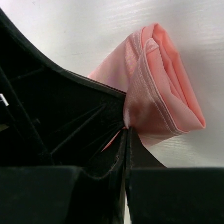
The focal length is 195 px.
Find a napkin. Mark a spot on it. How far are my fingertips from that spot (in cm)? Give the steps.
Where the fingertips would meet: at (128, 132), depth ≈ 14.9 cm
Napkin: at (161, 86), depth ≈ 12.7 cm
Ahead = object depth - fingertip depth = 12.7 - 14.9 = -2.2 cm
Right of the fingertips ≈ 2.2 cm
Down from the fingertips ≈ -3.3 cm
Total distance = √(ahead² + right² + down²) = √((-2.2)² + 2.2² + (-3.3)²) = 4.5 cm
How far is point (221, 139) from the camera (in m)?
0.15
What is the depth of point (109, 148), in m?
0.10
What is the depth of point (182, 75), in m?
0.14
